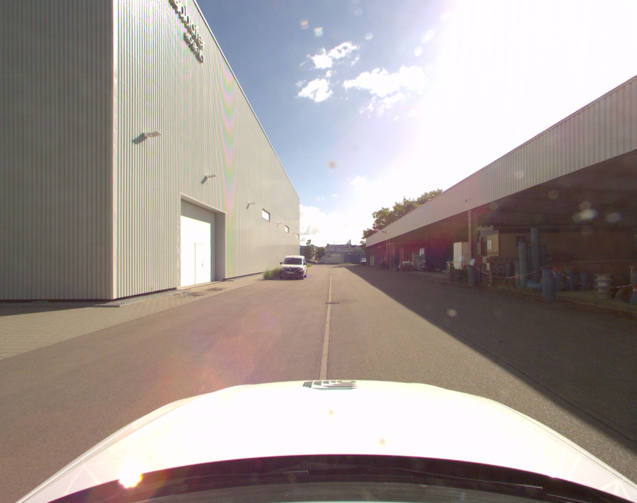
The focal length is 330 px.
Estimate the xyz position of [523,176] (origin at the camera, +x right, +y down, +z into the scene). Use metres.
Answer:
(7.84, -2.83, 12.33)

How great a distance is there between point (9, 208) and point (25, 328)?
6.17 meters

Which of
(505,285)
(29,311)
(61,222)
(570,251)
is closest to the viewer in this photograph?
(29,311)

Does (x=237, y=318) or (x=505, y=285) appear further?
(x=505, y=285)

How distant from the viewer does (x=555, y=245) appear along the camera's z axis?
17.9 meters

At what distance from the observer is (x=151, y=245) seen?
41.7 feet

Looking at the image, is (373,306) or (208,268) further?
(208,268)

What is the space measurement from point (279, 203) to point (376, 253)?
21.7 metres

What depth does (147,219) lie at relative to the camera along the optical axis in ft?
41.0

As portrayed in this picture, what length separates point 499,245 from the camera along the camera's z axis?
1814 centimetres

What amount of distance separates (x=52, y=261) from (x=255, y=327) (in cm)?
788

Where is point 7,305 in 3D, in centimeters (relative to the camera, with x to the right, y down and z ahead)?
(-959, 165, 1029)

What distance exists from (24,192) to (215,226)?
11137mm

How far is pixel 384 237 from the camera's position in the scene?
45866mm

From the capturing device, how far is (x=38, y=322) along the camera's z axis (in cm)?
769

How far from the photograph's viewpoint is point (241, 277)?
24735mm

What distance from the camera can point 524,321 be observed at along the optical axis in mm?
7119

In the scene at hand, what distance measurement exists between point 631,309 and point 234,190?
70.9ft

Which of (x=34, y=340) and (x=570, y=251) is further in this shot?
(x=570, y=251)

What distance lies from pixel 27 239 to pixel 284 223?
38242 millimetres

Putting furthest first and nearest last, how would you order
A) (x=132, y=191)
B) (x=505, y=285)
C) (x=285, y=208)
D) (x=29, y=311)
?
(x=285, y=208)
(x=505, y=285)
(x=132, y=191)
(x=29, y=311)

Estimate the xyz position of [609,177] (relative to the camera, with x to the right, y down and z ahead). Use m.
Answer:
(13.78, -3.46, 15.25)

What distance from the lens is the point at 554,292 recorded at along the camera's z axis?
11560 millimetres
